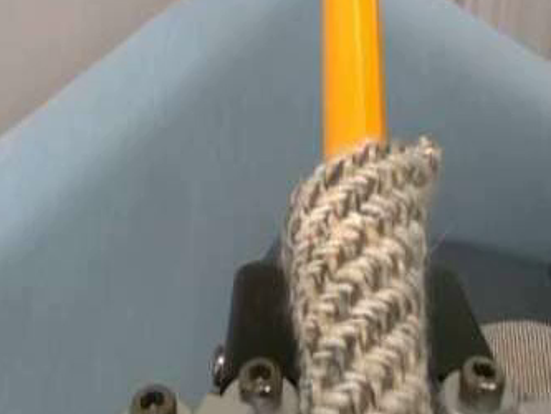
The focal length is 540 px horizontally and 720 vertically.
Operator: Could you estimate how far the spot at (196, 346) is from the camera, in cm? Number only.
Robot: 63.2
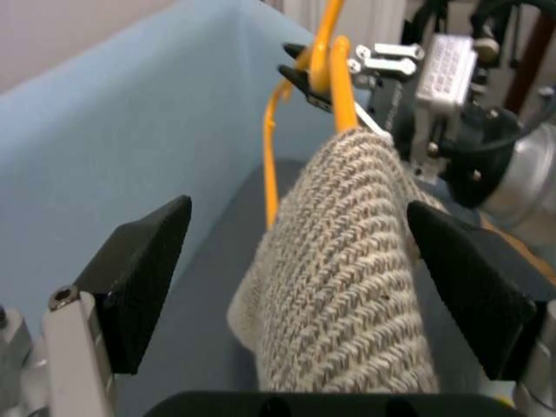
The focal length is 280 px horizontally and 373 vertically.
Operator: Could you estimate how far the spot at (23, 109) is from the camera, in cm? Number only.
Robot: 38.4
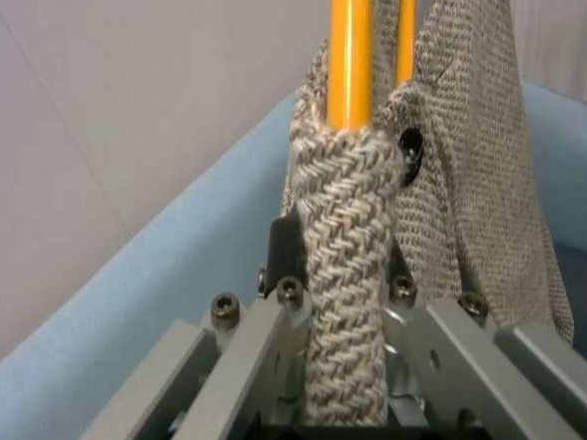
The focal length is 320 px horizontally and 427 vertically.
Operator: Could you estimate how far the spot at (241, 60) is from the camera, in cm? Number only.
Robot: 61.5
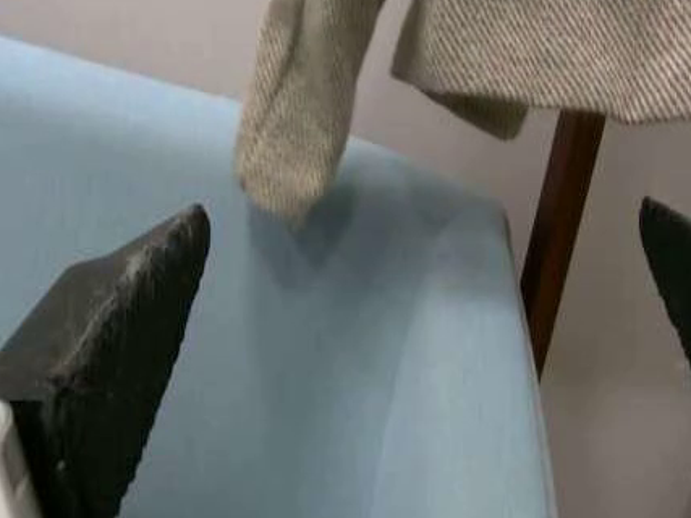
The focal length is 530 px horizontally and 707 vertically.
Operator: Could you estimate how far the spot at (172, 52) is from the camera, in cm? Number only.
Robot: 67.4
